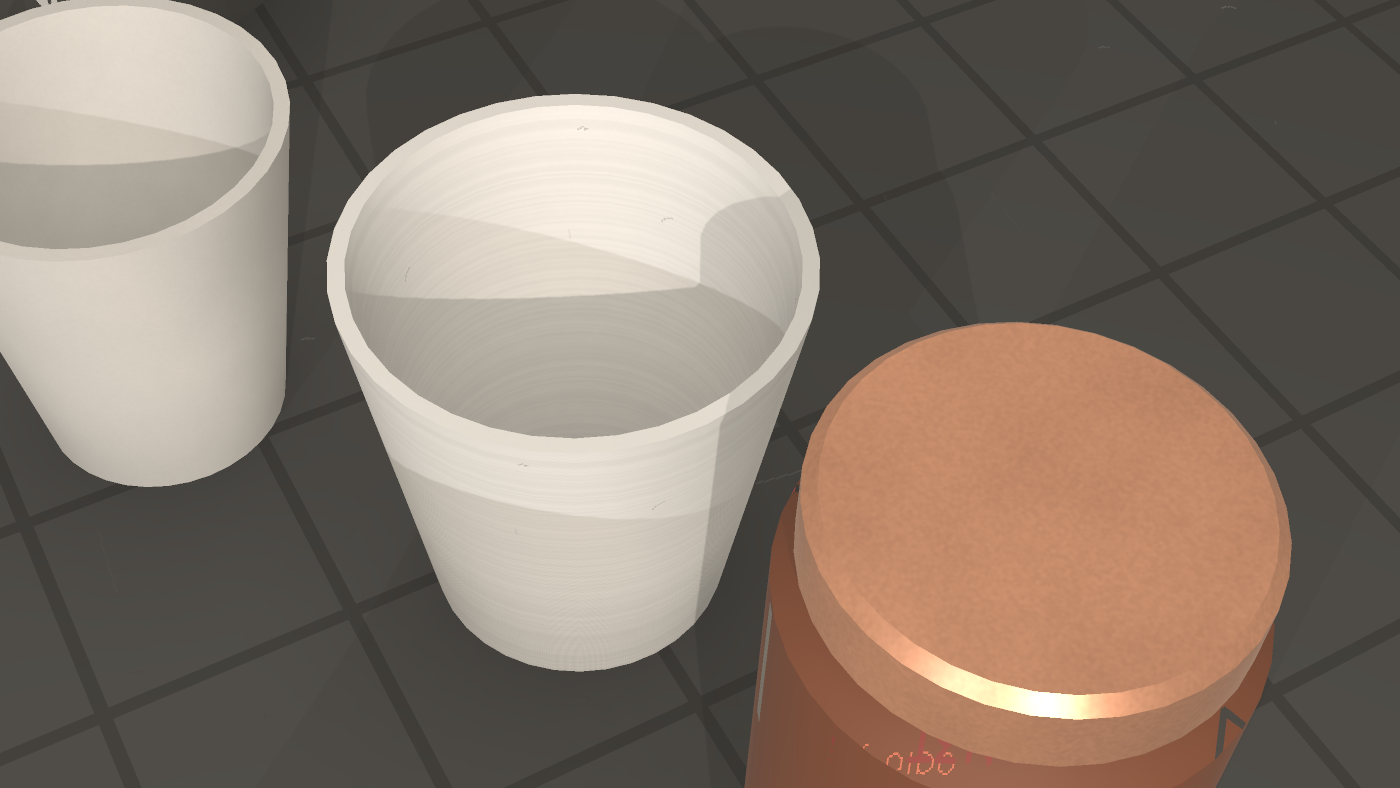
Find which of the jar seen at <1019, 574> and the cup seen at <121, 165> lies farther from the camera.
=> the cup
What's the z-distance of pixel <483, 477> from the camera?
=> 0.315 meters
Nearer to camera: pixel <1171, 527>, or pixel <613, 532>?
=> pixel <1171, 527>
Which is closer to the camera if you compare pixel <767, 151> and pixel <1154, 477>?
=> pixel <1154, 477>
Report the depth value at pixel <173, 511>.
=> 0.398 meters
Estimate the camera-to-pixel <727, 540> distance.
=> 0.365 meters
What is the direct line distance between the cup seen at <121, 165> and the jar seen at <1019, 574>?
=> 0.244 meters
